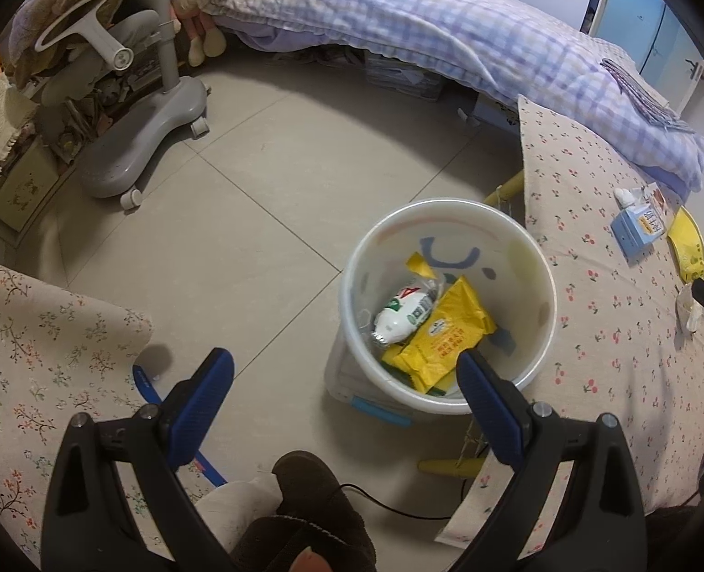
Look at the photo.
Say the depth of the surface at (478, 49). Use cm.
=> About 37.5 cm.
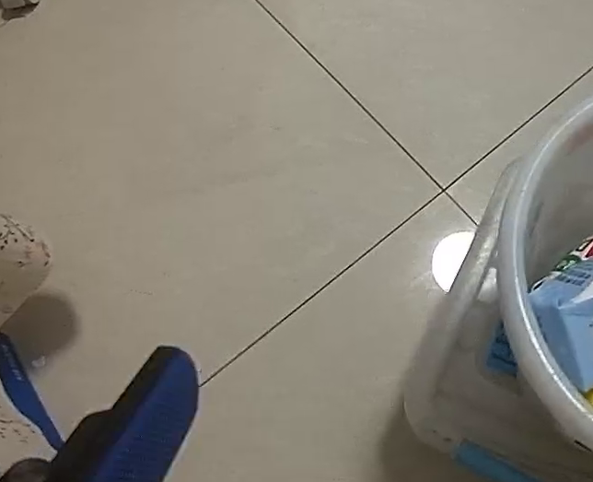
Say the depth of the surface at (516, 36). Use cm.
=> About 58.4 cm.
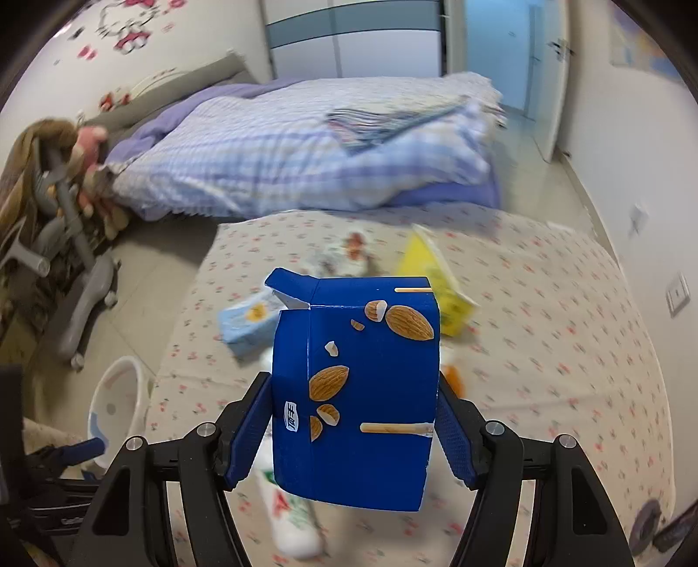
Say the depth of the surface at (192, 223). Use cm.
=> About 108.7 cm.
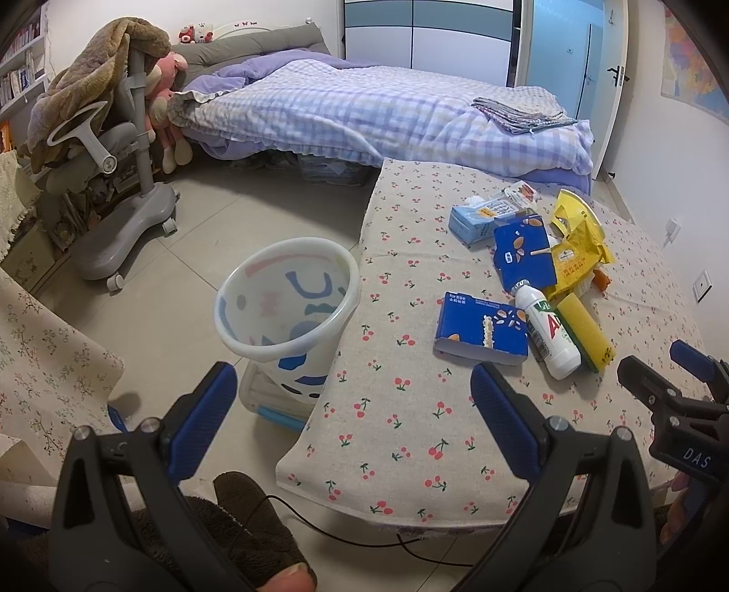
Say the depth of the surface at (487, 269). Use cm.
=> About 32.4 cm.
